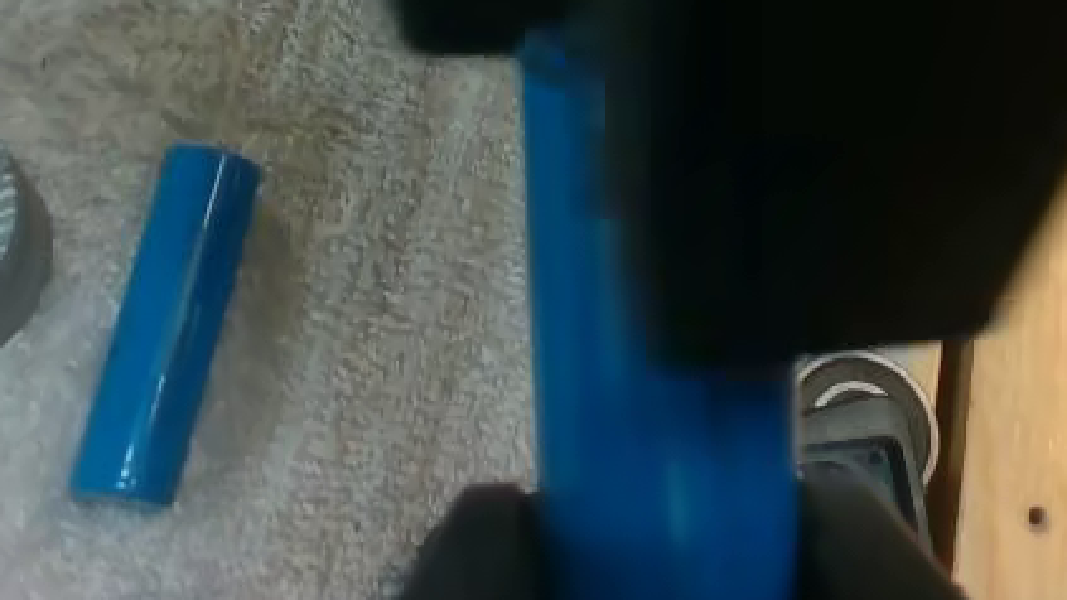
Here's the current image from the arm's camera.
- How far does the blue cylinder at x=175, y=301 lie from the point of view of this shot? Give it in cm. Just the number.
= 27.8
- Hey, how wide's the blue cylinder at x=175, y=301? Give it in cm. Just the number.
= 1.7
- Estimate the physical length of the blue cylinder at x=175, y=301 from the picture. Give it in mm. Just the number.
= 64
